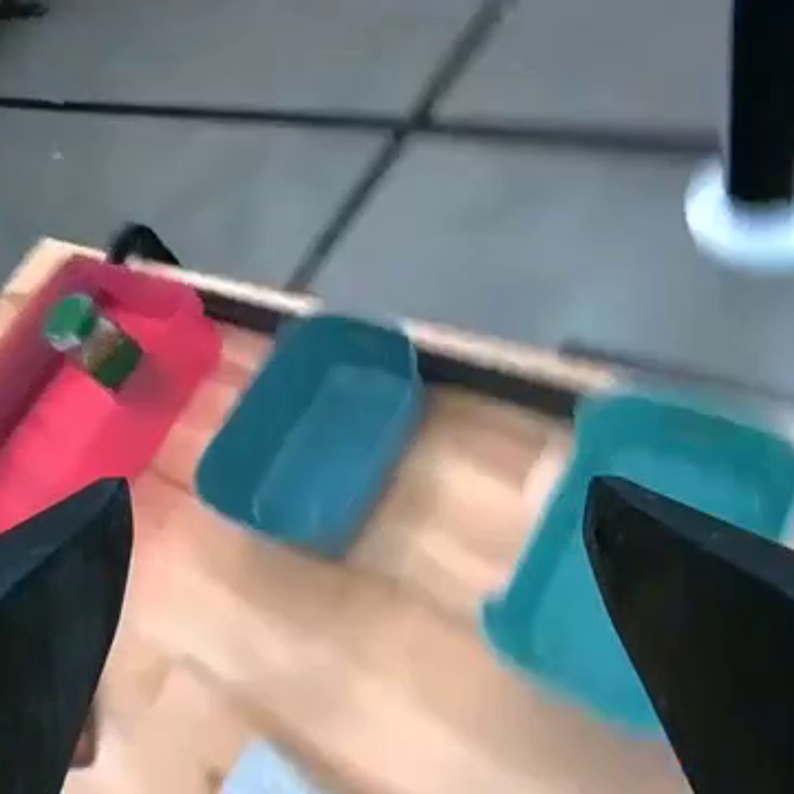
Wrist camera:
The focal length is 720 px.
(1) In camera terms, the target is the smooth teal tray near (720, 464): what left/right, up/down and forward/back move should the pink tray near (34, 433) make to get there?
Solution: 45 cm to the right, then 0 cm down, then 28 cm back
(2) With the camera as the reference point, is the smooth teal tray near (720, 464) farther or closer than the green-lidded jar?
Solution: closer
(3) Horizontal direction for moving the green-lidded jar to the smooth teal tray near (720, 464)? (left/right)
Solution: right
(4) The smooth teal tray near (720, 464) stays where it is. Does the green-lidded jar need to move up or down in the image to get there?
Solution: down
